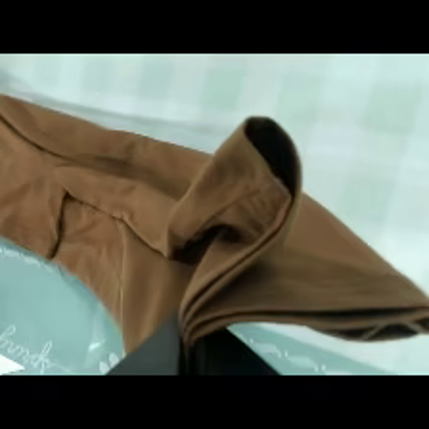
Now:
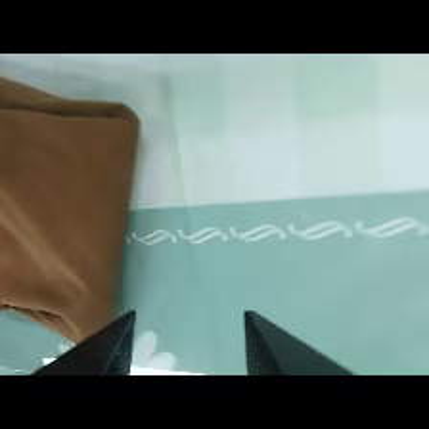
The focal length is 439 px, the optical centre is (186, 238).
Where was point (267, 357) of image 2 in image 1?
on the gripper
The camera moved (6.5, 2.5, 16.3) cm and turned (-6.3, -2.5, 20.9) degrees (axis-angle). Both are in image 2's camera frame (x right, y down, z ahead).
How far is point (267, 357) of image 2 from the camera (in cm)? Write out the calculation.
In image 1: it moves with the camera, so can't triangulate
Estimated depth ≈ 16.0 cm
